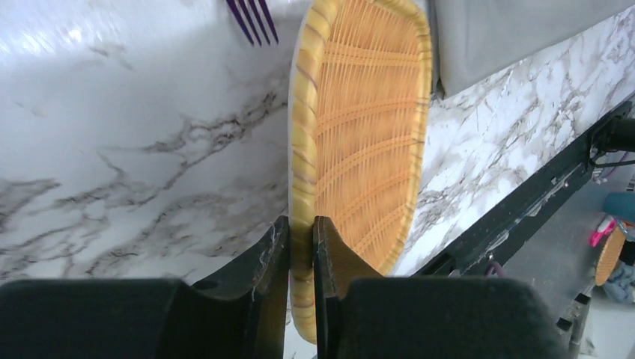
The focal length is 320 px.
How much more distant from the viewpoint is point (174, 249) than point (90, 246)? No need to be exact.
27 mm
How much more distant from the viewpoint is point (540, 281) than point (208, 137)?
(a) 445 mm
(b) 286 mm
a
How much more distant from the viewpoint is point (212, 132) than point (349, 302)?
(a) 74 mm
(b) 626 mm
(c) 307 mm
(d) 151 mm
d
